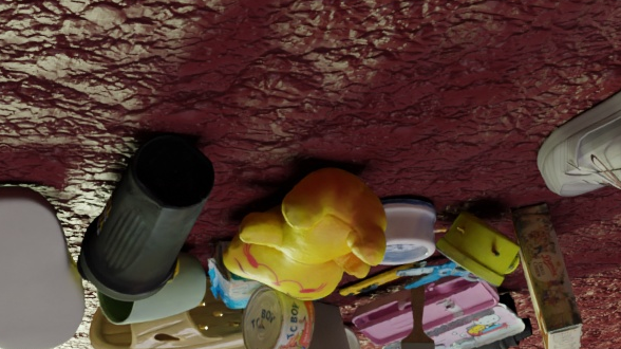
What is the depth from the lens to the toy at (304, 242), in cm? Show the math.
Edges: (238, 275), (370, 187)
Real span across the line of sight ≈ 15.8 cm
Apparent span = sqrt((370 - 238)^2 + (275 - 187)^2) = 159 px
Focal length ≈ 970 px
Depth = focal length * real span / apparent span = 970 * 15.8 / 159 = 96.4 cm
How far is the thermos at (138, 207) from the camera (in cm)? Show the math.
Edges: (185, 137), (109, 296)
Real span across the line of sight ≈ 16.4 cm
Apparent span = sqrt((185 - 109)^2 + (296 - 137)^2) = 176 px
Depth = focal length * real span / apparent span = 970 * 16.4 / 176 = 90.4 cm
